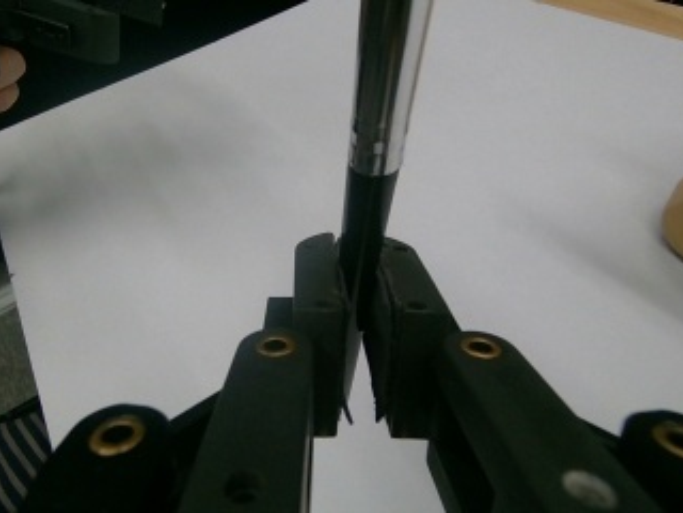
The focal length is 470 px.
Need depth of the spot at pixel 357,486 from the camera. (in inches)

Approximately 7.2 inches

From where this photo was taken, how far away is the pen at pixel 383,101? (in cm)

Approximately 6.9 centimetres

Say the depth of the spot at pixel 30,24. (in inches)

Approximately 8.0 inches

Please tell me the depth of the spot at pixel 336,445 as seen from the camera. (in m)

Approximately 0.193 metres

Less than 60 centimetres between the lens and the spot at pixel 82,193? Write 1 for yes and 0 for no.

1

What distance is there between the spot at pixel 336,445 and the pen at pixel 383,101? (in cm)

Approximately 16.1 centimetres

